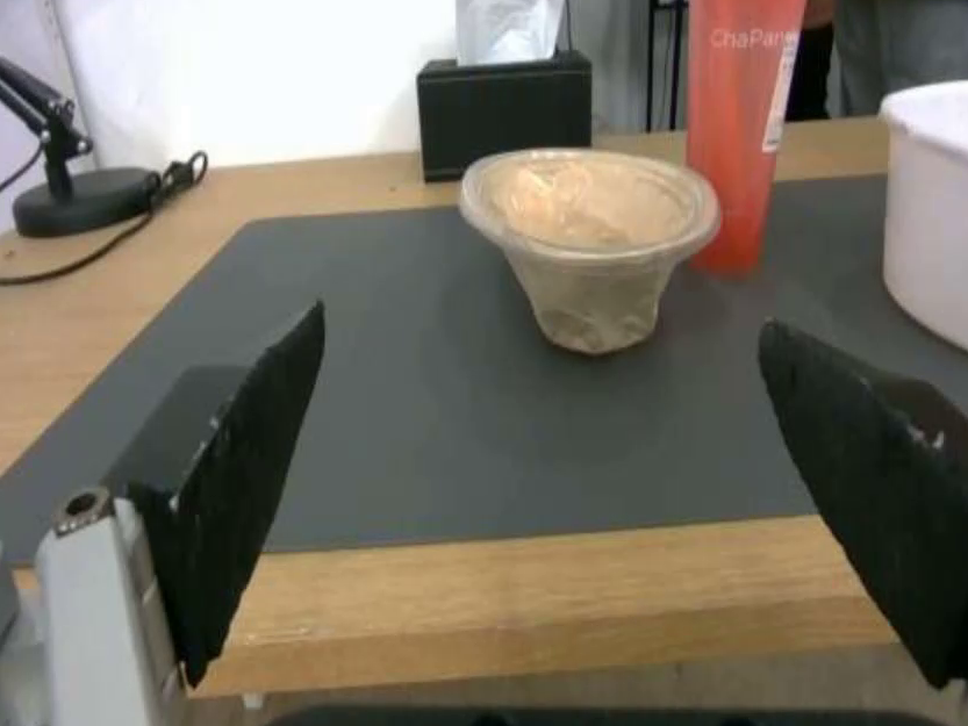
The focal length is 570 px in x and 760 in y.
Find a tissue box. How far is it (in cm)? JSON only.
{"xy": [480, 109], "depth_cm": 63.0}
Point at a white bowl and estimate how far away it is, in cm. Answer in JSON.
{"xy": [592, 225], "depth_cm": 42.4}
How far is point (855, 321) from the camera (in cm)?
36.1
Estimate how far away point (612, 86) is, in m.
2.541
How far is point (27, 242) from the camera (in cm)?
60.1
